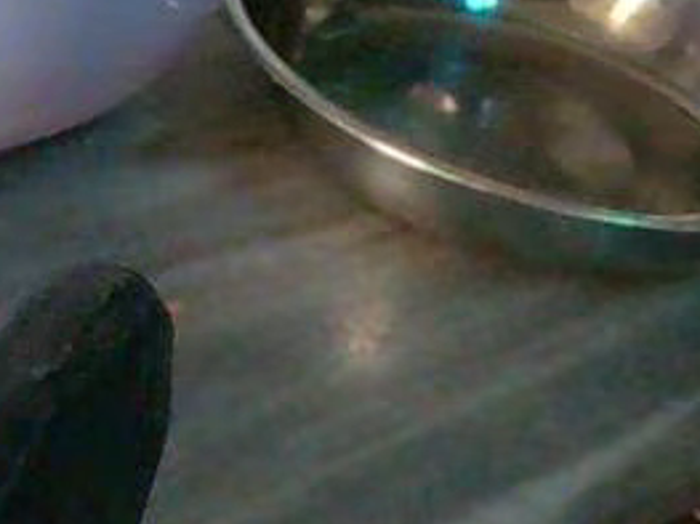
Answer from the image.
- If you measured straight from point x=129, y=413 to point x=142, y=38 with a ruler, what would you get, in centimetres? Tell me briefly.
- That's roughly 11.5 centimeters.
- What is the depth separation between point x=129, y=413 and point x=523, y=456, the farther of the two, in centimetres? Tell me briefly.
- I'd say 9.2 centimeters.
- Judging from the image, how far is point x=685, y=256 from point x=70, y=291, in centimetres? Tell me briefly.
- They're about 16.0 centimeters apart.
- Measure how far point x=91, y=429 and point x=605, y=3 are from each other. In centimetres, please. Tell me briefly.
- Approximately 25.3 centimeters.
